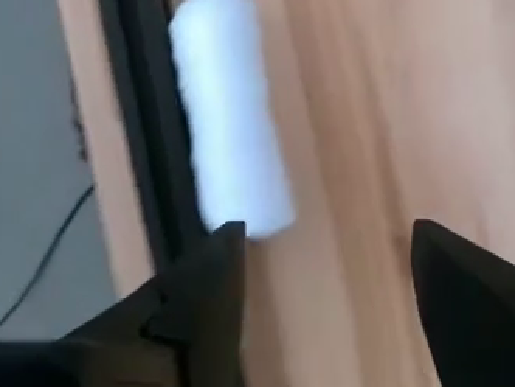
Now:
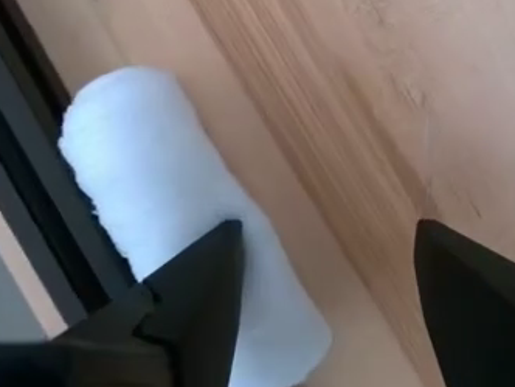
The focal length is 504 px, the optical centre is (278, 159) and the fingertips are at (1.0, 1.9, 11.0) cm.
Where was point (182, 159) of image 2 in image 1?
[242, 77]
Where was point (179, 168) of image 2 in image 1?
[238, 83]
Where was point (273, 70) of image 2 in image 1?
[314, 22]
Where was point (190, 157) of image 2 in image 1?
[247, 78]
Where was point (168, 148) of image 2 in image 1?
[236, 65]
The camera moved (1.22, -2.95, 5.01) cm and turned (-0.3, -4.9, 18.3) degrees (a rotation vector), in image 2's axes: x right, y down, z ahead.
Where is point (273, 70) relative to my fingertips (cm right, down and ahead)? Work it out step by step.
Same point in image 1: (314, 22)
Lens distortion: small
Corrected for the turn = (314, 22) rotated by (0.3, 4.9, -18.3) degrees = (311, 7)
Shift in y = 7 - 70 = -63 px
Pixels from centre = 7 - 159 = -152 px
Depth = (focal length × move down - pixels from centre × move ahead) / shift = (504 × (-2.95) - (-152) × 5.01) / (-63) = (-1486.8 - (-761.52)) / (-63) = -725.28 / (-63) = 11.5 cm
Right of the camera = (x - centre x) × depth / focal length = (273 - 278) × 11.5 / 504 = -0.1 cm
Down from the camera = (y - centre y) × depth / focal length = (70 - 159) × 11.5 / 504 = -2.0 cm
Offset = (right, down, depth) - fingertips = (-0.1, -2.0, 11.5) - (1.0, 1.9, 11.0) = (-1.1, -3.9, 0.5) cm
Would the fingertips close on that exact spot? no
